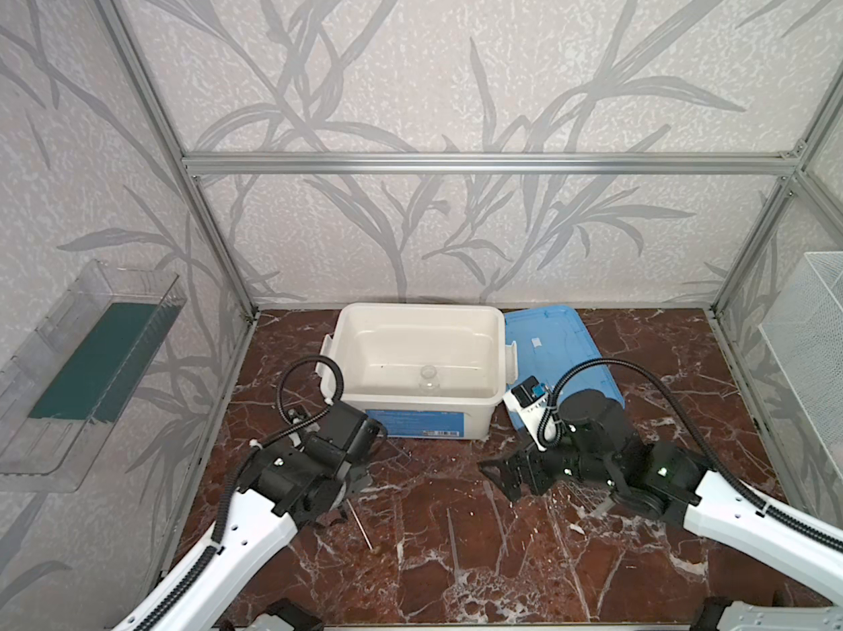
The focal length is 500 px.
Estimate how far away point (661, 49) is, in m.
0.838
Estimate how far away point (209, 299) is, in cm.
111.6
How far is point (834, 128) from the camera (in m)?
0.895
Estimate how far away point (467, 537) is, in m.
0.877
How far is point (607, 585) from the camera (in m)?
0.825
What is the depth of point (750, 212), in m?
1.080
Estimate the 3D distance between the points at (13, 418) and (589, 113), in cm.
100.7
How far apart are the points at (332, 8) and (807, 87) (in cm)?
82.6
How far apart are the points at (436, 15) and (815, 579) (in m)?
0.899
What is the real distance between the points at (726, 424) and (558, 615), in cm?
53.5
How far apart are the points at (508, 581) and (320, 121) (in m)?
0.885
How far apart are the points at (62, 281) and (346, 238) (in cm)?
54.3
